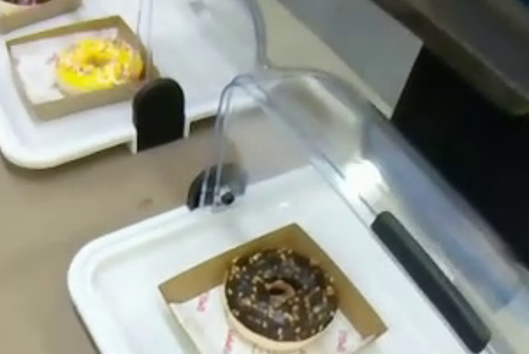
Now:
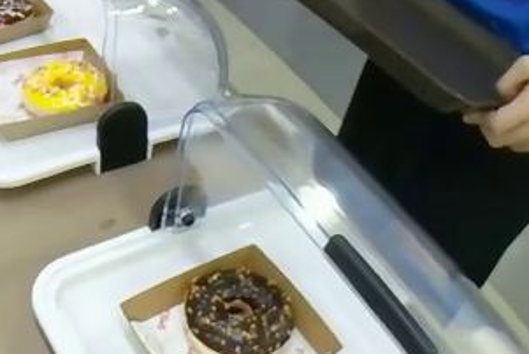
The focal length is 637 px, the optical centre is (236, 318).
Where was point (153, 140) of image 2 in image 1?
[191, 117]
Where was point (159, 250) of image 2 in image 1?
[197, 230]
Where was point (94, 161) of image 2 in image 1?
[130, 139]
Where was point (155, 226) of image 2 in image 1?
[194, 205]
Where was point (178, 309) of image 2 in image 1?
[218, 290]
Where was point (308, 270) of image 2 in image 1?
[352, 249]
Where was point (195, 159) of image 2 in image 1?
[235, 136]
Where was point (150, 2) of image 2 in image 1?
out of view
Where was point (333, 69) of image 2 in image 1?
[370, 47]
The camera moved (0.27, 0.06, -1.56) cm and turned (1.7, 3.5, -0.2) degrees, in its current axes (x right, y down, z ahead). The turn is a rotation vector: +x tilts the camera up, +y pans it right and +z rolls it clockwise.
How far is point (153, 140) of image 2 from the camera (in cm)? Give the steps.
Same point in image 1: (191, 117)
Lens distortion: too large to triangulate
Depth by eye ~ 64.7 cm
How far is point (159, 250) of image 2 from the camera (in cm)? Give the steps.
Same point in image 1: (197, 230)
Lens distortion: small
With the camera's turn undone = (197, 230) rotated by (-1.7, -3.5, 0.2) degrees = (158, 249)
Parallax in x = 158 - 159 = -1 px, too small to triangulate
Depth by eye ~ 57.7 cm
